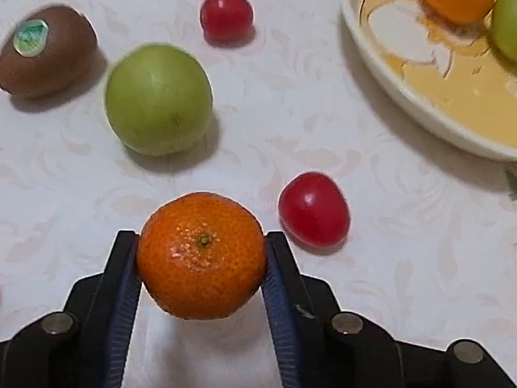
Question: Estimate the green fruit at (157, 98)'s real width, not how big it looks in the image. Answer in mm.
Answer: 49

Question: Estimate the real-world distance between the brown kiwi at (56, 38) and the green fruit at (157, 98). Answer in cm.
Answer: 7.7

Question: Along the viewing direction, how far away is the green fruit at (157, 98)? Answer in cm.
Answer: 17.7

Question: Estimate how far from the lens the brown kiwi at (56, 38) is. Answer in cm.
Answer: 20.9

